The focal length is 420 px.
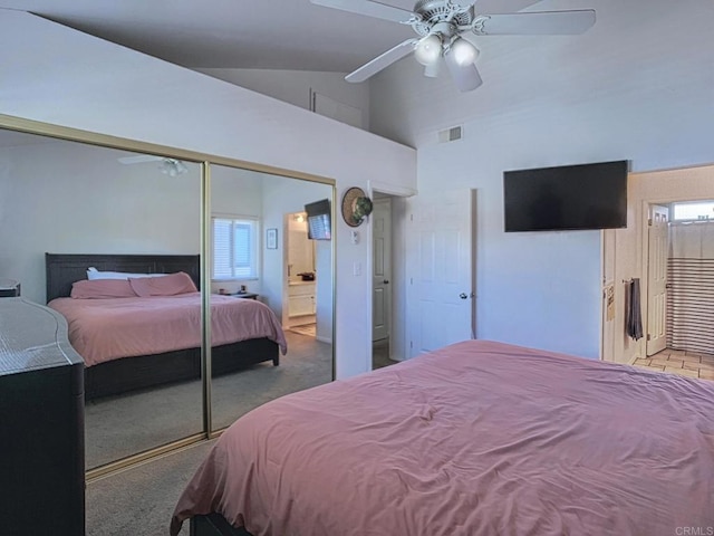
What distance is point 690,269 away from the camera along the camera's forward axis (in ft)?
18.2

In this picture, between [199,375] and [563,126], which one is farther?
[563,126]

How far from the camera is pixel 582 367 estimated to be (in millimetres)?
2240

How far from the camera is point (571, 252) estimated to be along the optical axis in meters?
3.81

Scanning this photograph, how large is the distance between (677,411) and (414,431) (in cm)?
105

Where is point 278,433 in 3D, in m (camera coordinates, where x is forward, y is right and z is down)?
(1.44, -0.27, 0.57)

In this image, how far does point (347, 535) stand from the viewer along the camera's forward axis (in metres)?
1.07

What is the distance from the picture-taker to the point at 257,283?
3588 mm

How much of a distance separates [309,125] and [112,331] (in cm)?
230

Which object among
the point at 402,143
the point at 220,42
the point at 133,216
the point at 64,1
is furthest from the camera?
the point at 402,143

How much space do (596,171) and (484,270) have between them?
1.39 metres

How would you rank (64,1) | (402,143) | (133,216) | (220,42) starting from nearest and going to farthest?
(64,1) < (133,216) < (220,42) < (402,143)

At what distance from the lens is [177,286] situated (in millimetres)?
3033

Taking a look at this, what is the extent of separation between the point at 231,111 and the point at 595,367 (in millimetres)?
2952

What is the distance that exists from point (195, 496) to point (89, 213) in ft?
6.23

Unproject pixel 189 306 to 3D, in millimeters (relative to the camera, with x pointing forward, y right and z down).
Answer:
(3055, -1225, 281)

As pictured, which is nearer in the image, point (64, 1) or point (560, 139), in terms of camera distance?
point (64, 1)

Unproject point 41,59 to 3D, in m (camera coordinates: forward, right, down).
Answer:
(2.30, -1.73, -1.14)

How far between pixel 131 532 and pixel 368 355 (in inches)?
107

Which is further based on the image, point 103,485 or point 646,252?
point 646,252

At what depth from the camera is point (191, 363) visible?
3.05 meters

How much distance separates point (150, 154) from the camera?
2.79 metres

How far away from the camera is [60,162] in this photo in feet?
8.08
